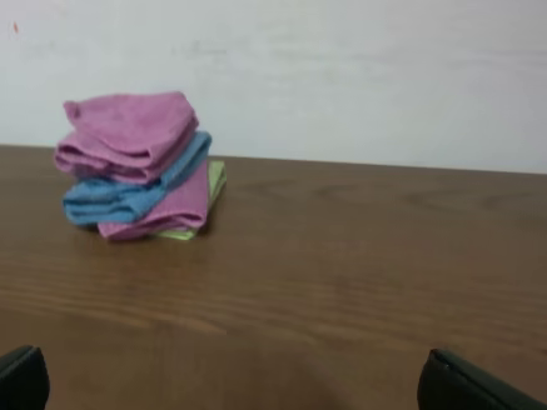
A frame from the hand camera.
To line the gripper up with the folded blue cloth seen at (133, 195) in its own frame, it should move 9cm to the left and 8cm down.
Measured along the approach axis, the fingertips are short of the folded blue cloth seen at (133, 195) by 30cm.
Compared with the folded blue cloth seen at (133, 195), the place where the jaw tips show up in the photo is lower.
